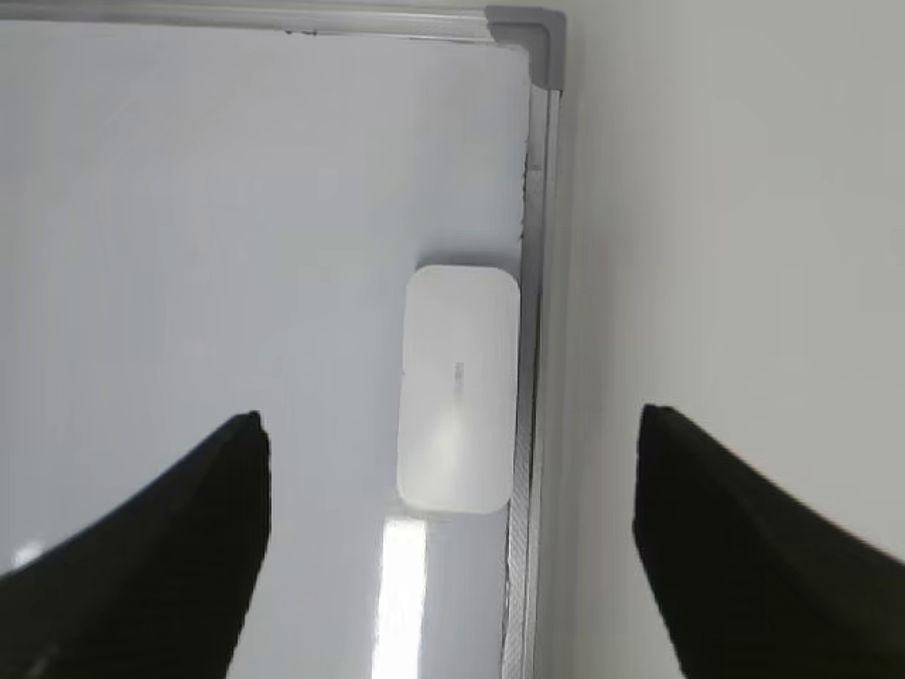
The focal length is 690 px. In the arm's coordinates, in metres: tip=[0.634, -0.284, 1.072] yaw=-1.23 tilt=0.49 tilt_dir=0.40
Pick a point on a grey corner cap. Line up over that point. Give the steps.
Grey corner cap: pixel (535, 28)
Going straight down, the gripper lands at: (454, 387)
Gap right in the image ≈ 0.048 m
Gap up in the image ≈ 0.205 m
Image right, in the arm's axes = (cos(yaw), sin(yaw)) = (cos(-1.23), sin(-1.23)) = (0.334, -0.942)
Image up, in the arm's axes = (-sin(yaw), cos(yaw)) = (0.942, 0.334)
Move = gap right * image right + gap up * image up = 0.048 * (0.334, -0.942) + 0.205 * (0.942, 0.334) = (0.209, 0.023) m
Target = tip + move = (0.634, -0.284) + (0.209, 0.023) = (0.843, -0.261) m
Length of the move = sqrt(0.209^2 + 0.023^2) = 0.210 m
Lined up before the move (within 0.02 m)? 0.210 >= 0.02, so no
